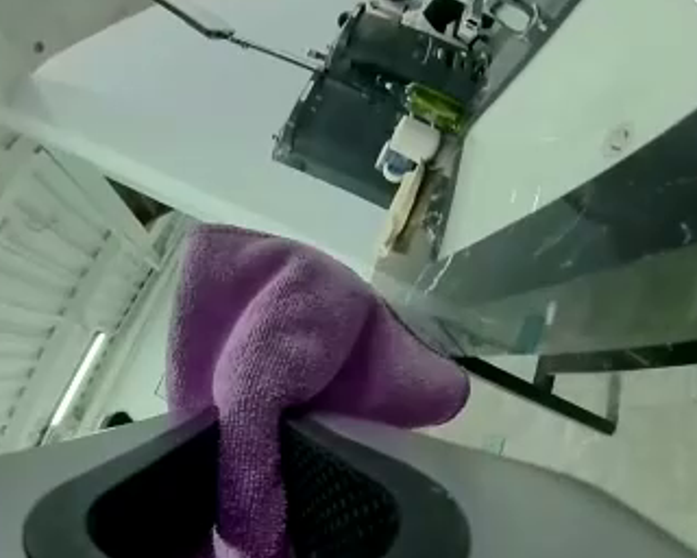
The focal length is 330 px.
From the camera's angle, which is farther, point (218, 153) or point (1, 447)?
point (1, 447)

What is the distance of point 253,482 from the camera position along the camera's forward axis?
0.309 ft

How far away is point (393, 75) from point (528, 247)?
6.239 ft

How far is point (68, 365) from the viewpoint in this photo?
8.540 feet

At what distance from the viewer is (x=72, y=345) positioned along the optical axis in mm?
2548

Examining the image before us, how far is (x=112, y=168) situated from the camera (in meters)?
1.137

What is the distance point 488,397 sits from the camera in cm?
144.8

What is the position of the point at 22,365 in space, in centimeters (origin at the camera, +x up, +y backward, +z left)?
(-91.3, -209.4, 295.4)

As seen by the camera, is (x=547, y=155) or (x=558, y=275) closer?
(x=558, y=275)

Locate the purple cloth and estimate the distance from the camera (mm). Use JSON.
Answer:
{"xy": [277, 343], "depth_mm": 102}

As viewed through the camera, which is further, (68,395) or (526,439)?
(68,395)

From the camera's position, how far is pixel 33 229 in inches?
66.05

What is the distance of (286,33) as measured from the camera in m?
2.253

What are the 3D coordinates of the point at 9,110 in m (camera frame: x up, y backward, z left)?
(0.781, -0.875, 1.502)

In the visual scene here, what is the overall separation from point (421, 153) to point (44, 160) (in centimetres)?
203.5

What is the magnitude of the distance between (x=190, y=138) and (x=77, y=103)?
59.0 centimetres

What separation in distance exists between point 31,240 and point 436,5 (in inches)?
139.36

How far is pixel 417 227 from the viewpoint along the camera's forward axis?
0.652 meters
